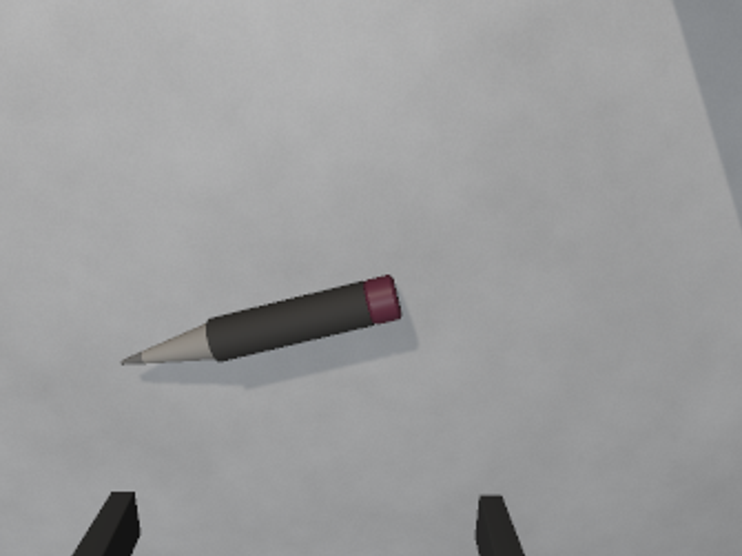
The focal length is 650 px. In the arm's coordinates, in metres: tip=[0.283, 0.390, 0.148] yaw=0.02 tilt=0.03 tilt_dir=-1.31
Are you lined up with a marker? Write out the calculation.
Marker: at (282, 324)
Spot straight below the gripper: (325, 337)
Gap right in the image ≈ -0.014 m
Gap up in the image ≈ 0.006 m
Image right, in the arm's axes = (cos(yaw), sin(yaw)) = (cos(0.02), sin(0.02)) = (1.000, 0.020)
Image up, in the arm's axes = (-sin(yaw), cos(yaw)) = (-0.020, 1.000)
Move = gap right × image right + gap up × image up = -0.014 × (1.000, 0.020) + 0.006 × (-0.020, 1.000) = (-0.014, 0.006) m
Goal = tip + move = (0.283, 0.390) + (-0.014, 0.006) = (0.269, 0.396) m
Distance to move = √((-0.014)² + 0.006²) = 0.015 m
Lined up (within 0.02 m)? 0.015 < 0.02, so yes
